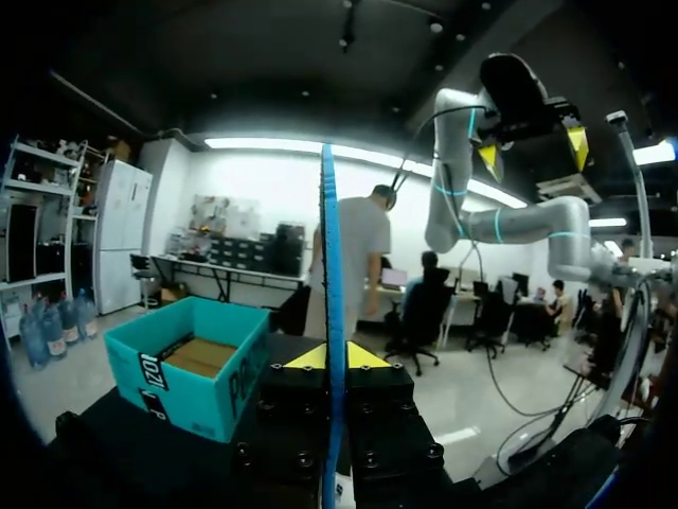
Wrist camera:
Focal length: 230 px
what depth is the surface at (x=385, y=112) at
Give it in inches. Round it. It's roughly 108 in from the lens.
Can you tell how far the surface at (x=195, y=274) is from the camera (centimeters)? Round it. Around 309 cm.
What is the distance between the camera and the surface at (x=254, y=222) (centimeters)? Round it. It's 280 cm away.
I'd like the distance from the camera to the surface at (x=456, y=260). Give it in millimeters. It's 3372 mm away.
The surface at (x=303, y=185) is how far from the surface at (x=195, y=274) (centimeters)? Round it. 224 cm or so.
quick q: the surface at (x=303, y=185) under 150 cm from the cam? No
